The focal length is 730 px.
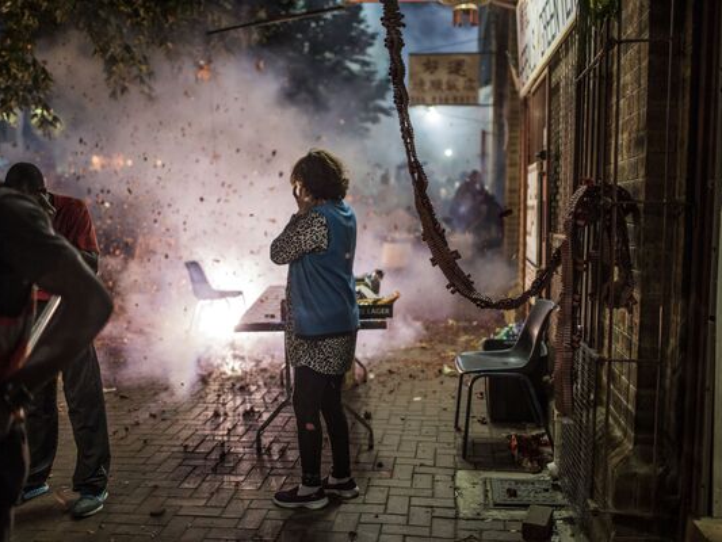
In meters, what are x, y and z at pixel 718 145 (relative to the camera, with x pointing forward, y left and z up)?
(3.59, -1.75, 0.61)

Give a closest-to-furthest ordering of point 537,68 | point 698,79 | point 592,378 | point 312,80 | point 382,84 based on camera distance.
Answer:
point 698,79
point 592,378
point 537,68
point 312,80
point 382,84

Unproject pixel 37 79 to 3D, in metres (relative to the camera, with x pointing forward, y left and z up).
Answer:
(9.18, 4.10, 2.43)

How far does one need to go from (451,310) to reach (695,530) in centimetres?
1000

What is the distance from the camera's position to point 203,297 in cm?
1122

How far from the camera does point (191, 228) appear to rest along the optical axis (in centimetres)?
1766

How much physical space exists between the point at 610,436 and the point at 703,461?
0.64 m

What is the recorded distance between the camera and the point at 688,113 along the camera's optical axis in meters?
3.71

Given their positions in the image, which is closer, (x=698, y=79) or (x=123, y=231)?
(x=698, y=79)

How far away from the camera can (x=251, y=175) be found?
69.6 ft

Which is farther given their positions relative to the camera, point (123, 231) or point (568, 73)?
point (123, 231)

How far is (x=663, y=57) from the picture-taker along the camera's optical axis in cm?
379

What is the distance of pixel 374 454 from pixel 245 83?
16.9m

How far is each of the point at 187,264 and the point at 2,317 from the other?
9278 mm

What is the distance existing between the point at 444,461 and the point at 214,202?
13.7m

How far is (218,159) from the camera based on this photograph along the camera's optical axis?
20.6 meters

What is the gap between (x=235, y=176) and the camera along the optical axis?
67.3 ft

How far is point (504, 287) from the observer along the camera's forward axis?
43.7 feet

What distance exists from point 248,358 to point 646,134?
275 inches

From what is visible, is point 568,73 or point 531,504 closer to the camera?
point 531,504

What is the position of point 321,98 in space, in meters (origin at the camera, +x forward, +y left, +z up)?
(27.67, 1.50, 6.56)

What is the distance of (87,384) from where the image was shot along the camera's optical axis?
504 cm

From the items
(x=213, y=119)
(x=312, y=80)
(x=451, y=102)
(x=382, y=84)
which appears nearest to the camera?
(x=451, y=102)
